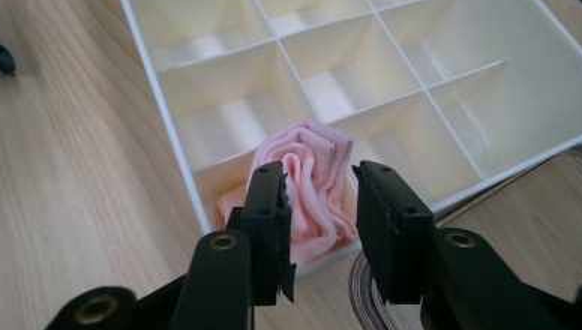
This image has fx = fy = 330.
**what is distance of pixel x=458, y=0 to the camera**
209 millimetres.

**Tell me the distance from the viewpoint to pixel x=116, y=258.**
177 millimetres.

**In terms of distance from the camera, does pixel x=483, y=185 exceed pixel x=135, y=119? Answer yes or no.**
No.

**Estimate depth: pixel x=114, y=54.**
222 millimetres.

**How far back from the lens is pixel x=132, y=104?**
210 millimetres.

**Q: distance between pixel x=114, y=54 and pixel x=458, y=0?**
231 millimetres.

